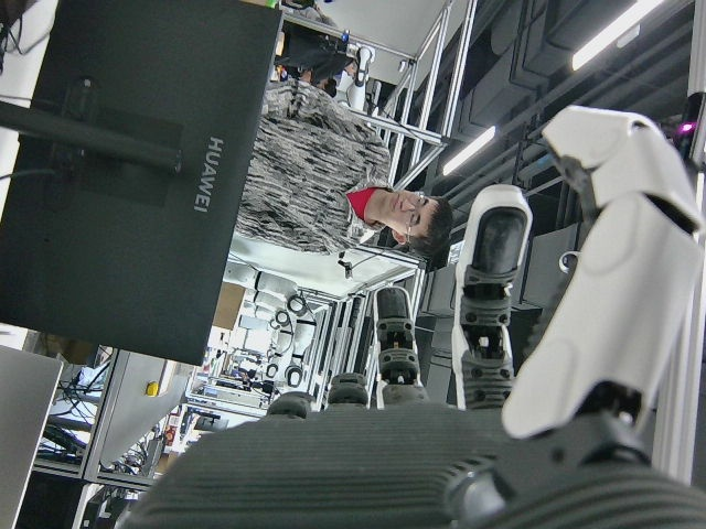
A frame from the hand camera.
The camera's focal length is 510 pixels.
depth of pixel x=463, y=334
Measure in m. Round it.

0.19 metres

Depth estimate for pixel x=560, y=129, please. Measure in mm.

147 millimetres

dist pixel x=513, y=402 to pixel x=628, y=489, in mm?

31 millimetres

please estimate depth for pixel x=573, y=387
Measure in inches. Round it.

4 inches

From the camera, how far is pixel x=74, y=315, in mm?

713 millimetres

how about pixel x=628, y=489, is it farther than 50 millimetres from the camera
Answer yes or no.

Yes

